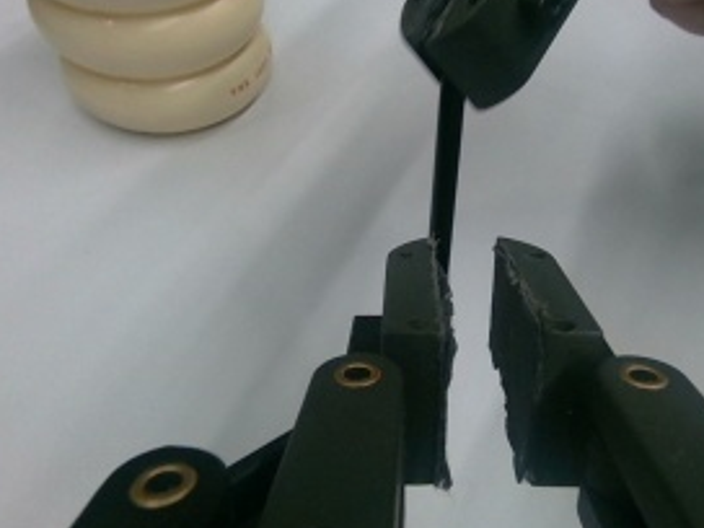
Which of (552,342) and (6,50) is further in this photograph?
(6,50)

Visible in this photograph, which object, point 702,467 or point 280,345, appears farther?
point 280,345

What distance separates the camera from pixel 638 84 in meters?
0.32

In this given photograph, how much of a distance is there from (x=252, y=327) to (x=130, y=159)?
0.11 m

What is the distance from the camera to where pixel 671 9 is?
184mm

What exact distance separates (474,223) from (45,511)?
0.649 feet

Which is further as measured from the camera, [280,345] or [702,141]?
[702,141]

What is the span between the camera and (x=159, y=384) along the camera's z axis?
22.1cm

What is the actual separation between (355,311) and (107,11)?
158 millimetres

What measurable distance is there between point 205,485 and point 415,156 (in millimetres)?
243

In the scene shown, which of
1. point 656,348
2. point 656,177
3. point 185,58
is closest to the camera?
point 656,348

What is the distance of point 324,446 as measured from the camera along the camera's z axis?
0.06m

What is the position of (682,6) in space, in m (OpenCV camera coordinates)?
(0.114, -0.089, 0.180)

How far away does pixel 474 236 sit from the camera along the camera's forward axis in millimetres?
258

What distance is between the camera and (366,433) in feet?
0.21

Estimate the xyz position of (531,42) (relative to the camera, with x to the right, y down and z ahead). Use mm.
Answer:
(38, -47, 114)

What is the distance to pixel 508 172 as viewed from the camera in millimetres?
280

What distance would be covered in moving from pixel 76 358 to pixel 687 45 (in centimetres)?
38.8

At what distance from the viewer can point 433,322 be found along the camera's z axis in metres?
0.08

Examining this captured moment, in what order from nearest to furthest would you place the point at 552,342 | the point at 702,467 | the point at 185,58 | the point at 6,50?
the point at 702,467
the point at 552,342
the point at 185,58
the point at 6,50

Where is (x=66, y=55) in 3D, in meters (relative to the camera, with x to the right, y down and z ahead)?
(-0.125, -0.092, 0.261)

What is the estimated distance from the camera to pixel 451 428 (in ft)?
0.69

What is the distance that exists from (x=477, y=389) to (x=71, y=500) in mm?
146
